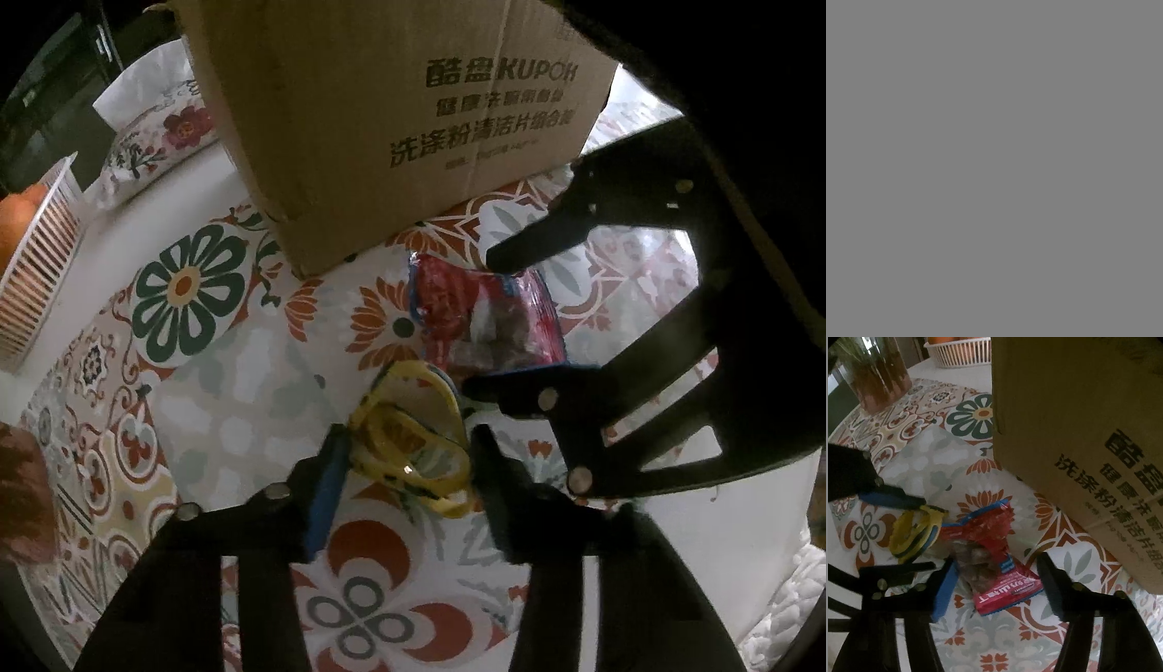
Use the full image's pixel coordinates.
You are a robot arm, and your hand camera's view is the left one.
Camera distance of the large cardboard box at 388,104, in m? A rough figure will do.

0.09 meters

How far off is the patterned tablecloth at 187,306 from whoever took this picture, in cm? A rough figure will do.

15 centimeters

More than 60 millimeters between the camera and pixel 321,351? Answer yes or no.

Yes

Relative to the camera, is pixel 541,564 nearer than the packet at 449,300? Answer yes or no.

Yes

